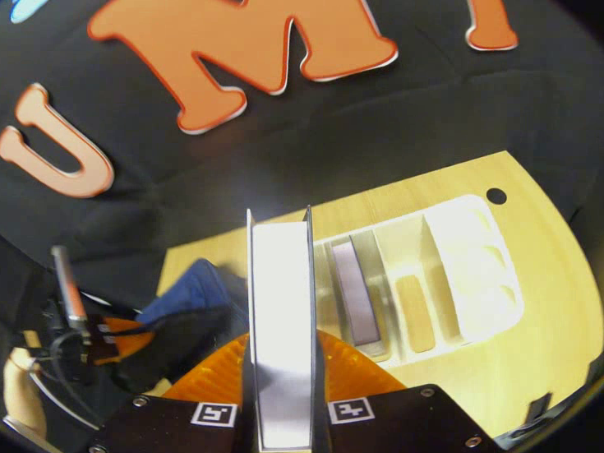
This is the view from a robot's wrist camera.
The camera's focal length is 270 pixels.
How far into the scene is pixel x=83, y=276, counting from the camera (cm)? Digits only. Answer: 55.3
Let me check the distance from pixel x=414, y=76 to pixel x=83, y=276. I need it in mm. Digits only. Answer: 967
